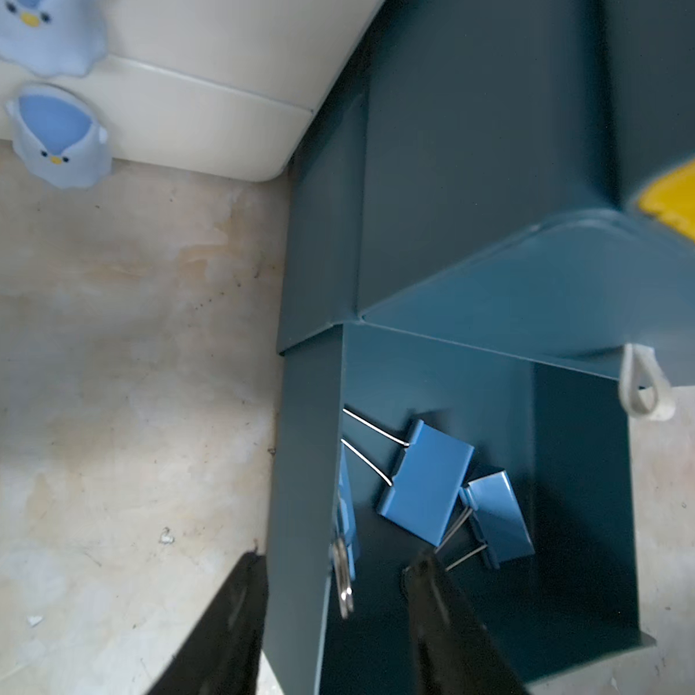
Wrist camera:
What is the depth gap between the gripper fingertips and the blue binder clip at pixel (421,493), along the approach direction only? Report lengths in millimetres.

Around 83 mm.

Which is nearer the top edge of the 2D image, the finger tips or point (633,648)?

The finger tips.

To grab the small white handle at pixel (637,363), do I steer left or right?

Right.

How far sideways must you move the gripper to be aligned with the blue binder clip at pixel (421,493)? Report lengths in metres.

Right 0.039 m.

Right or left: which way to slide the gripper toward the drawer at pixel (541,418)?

Right.

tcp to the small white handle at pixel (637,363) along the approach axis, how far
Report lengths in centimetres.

Around 4.7 cm.

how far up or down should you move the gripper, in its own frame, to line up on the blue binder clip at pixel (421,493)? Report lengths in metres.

Down 0.063 m.

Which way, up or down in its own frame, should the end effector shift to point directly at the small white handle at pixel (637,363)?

Up.

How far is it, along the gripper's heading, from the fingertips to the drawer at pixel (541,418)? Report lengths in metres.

Around 0.147 m.

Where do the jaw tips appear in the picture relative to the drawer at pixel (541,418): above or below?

Below.

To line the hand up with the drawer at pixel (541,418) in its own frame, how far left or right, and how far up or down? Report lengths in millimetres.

Right 131 mm, down 66 mm.

